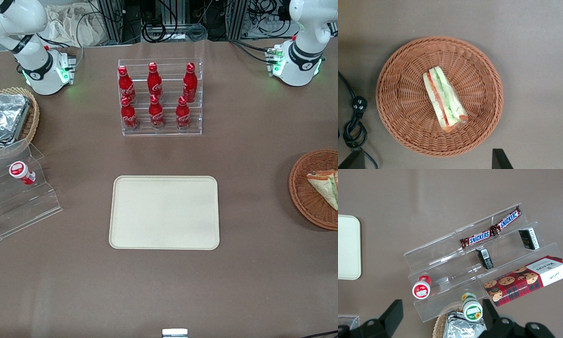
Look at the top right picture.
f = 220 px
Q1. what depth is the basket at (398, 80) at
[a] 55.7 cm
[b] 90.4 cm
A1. a

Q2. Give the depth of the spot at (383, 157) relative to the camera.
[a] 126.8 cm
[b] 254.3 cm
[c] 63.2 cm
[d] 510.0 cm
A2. c

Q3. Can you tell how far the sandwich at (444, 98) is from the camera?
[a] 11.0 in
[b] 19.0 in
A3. b

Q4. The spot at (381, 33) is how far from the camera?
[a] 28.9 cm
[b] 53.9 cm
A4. b

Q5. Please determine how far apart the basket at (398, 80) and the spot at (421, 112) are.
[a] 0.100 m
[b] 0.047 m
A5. a

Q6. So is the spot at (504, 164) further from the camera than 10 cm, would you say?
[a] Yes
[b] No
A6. a

